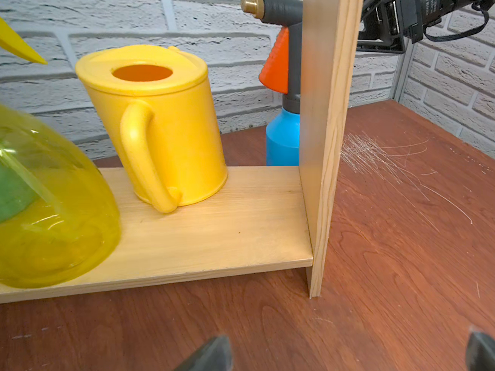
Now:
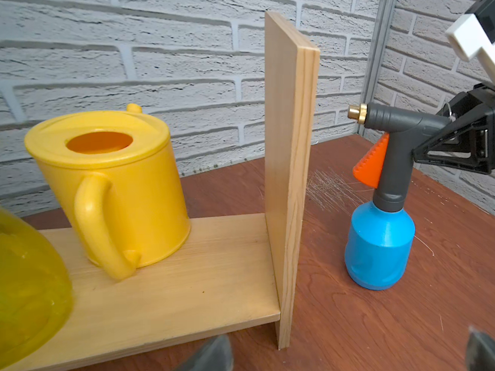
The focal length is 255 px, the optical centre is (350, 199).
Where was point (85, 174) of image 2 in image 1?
[129, 100]
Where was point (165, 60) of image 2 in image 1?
[203, 10]
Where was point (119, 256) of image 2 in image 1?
[163, 188]
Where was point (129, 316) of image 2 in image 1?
[172, 247]
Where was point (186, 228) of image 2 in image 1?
[223, 173]
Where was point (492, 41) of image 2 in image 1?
moved
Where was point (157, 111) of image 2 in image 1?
hidden
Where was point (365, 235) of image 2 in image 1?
moved
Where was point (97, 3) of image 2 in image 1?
out of view
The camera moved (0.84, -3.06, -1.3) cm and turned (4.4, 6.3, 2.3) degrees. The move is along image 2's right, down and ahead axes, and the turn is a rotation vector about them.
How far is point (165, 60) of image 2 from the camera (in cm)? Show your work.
In image 1: (203, 10)
Lens distortion: small, but non-square pixels can throw off triangulation
Estimated depth ≈ 41.9 cm
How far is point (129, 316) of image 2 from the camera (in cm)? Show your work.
In image 1: (172, 247)
Lens distortion: small, but non-square pixels can throw off triangulation
Estimated depth ≈ 22.4 cm
